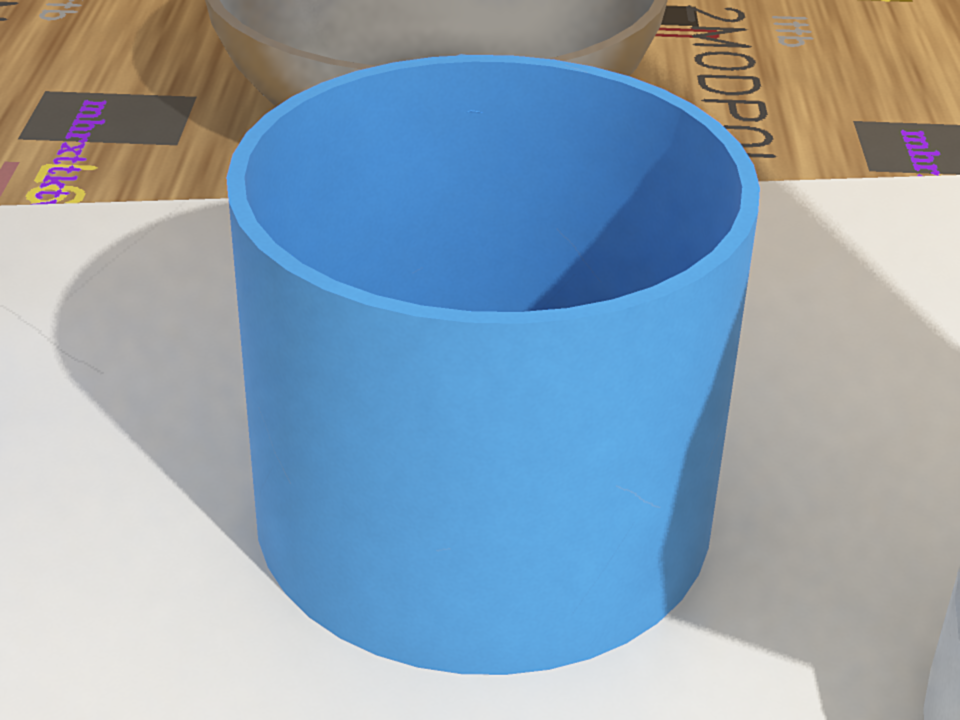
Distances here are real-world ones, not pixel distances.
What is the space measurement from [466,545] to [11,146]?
0.233 m

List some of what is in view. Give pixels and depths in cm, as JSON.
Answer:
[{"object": "mug", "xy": [482, 421], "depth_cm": 24.4}]

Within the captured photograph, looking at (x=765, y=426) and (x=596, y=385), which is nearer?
(x=596, y=385)

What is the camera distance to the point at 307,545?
0.278 m

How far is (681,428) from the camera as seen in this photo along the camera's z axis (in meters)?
0.262

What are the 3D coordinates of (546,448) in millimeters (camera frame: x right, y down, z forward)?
(11, 14, 249)

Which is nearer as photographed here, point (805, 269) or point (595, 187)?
point (595, 187)

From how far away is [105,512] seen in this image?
31.1 cm

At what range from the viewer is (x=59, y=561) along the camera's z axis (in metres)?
0.300

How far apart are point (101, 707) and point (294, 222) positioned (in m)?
0.096

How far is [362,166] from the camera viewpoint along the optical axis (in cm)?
30.8

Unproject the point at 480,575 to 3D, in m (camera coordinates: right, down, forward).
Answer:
(0.000, 0.036, 0.264)

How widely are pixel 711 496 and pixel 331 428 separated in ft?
0.252

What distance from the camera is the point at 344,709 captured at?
0.272 m

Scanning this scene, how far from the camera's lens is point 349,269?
12.59 inches

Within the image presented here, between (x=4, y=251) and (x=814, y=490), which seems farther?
(x=4, y=251)

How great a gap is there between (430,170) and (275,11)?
162 mm

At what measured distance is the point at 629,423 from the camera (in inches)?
9.92
